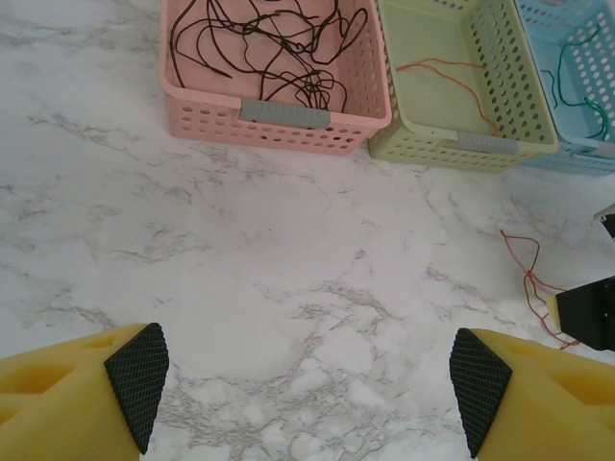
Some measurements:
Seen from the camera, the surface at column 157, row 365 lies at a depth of 9 centimeters.
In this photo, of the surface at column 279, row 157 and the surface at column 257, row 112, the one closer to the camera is the surface at column 257, row 112.
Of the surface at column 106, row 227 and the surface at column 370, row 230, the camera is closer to the surface at column 106, row 227.
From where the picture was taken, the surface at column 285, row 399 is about 32 centimeters away.
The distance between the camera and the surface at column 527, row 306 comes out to 44 centimeters.
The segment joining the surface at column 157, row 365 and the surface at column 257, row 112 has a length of 26 centimeters.
